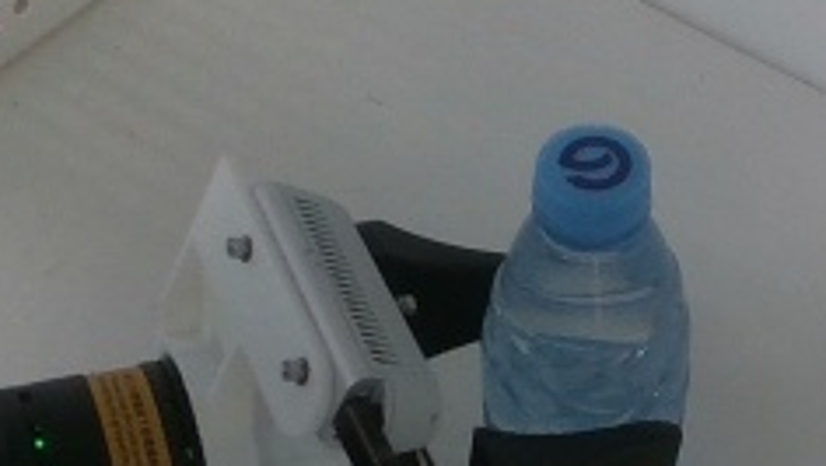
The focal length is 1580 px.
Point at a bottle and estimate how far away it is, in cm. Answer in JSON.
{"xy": [589, 331], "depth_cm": 45.3}
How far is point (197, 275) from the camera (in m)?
0.428
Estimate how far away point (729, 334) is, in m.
0.611
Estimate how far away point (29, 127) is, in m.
0.667
